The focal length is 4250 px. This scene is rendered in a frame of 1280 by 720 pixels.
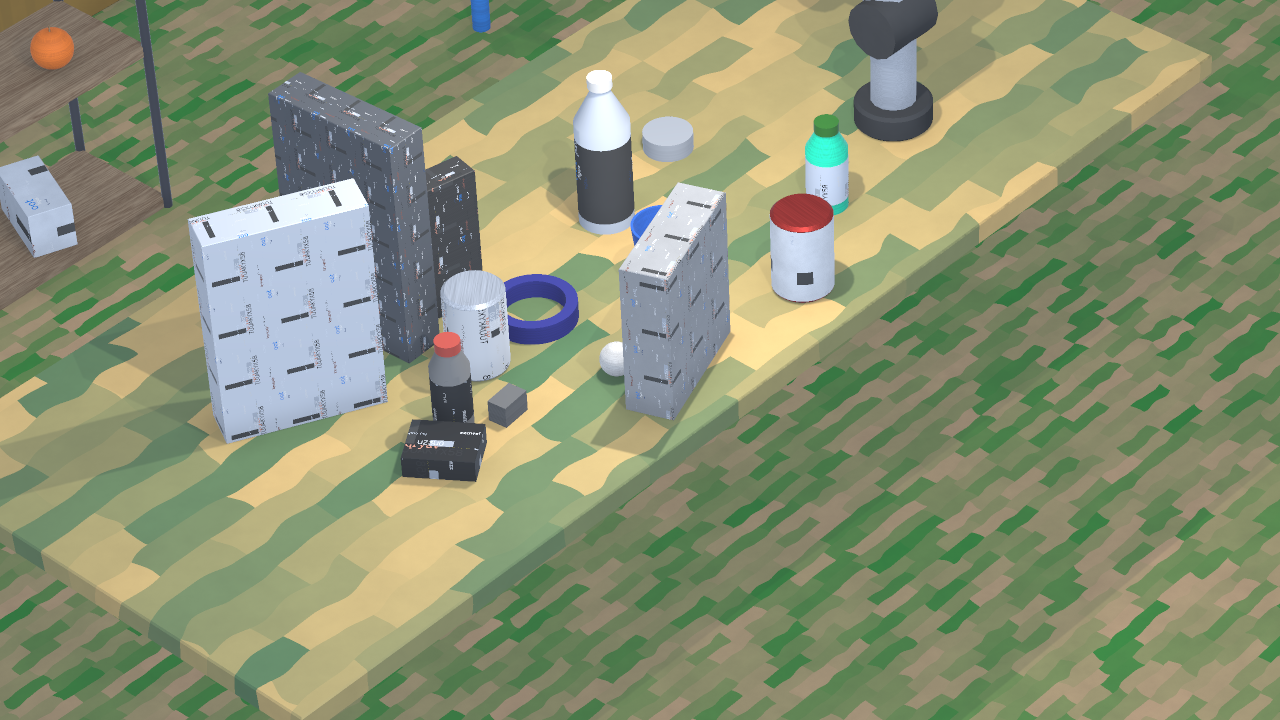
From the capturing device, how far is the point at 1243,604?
5.486 metres

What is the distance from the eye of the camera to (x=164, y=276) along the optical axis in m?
6.127

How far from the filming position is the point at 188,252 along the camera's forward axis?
6.170 metres

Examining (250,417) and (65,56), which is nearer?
(250,417)

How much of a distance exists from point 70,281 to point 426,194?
4.738ft

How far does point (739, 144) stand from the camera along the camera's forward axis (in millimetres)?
5221

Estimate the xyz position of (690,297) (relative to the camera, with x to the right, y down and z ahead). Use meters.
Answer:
(0.057, -0.070, 4.768)

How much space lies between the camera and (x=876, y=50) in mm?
5141

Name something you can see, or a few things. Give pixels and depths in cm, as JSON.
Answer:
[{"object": "bottle", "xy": [827, 163], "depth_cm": 505.0}]

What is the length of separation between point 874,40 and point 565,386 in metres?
0.619

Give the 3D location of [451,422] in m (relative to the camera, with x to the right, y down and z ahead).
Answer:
(-0.212, 0.070, 4.774)

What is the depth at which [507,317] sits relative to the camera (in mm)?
4861

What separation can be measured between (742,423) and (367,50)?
3.577ft

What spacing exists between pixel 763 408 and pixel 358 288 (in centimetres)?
120.7

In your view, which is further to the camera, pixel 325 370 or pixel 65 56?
pixel 65 56

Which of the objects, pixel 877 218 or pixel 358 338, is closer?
pixel 358 338

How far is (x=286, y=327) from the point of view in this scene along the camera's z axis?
4.738 meters

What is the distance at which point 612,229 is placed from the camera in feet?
16.677
